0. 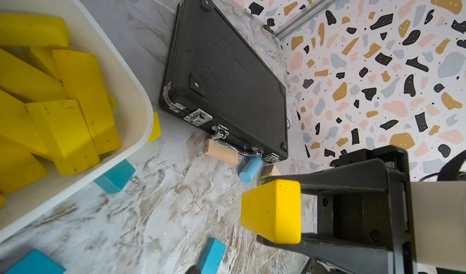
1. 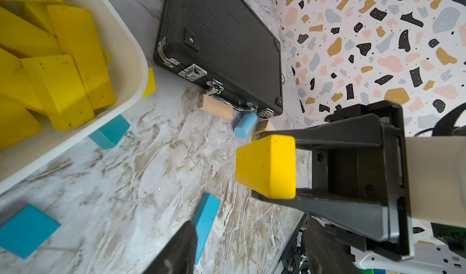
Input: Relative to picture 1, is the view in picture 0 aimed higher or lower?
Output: higher
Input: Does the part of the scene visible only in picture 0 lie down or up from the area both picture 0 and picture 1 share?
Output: up
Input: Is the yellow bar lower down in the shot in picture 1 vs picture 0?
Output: no
